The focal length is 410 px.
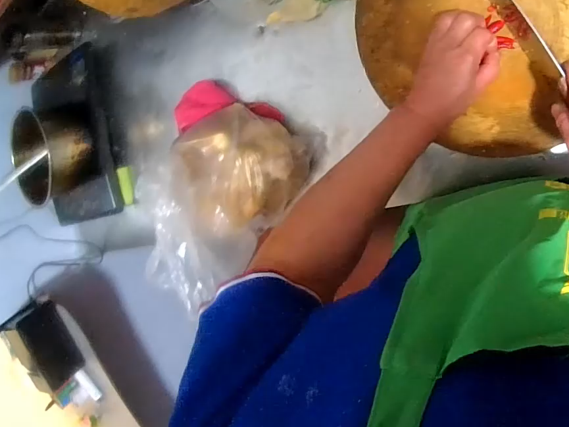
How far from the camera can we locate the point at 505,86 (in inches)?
16.71

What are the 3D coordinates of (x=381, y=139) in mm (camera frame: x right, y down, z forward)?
(105, -82, 434)

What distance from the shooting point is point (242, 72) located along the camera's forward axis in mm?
655

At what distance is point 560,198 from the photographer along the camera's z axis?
0.274 metres

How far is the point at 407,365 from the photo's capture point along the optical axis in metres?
0.193

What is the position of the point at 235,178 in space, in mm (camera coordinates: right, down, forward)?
(-74, -50, 596)

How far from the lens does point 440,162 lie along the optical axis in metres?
0.569

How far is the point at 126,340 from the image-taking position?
0.955m

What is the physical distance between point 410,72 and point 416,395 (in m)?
0.405

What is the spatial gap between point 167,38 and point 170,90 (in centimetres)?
9.8

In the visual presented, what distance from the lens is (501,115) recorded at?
437 mm

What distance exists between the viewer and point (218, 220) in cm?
56.7

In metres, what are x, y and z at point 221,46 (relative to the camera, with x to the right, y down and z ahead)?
(-0.126, -0.275, 0.655)

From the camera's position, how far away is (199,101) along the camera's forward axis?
643 mm
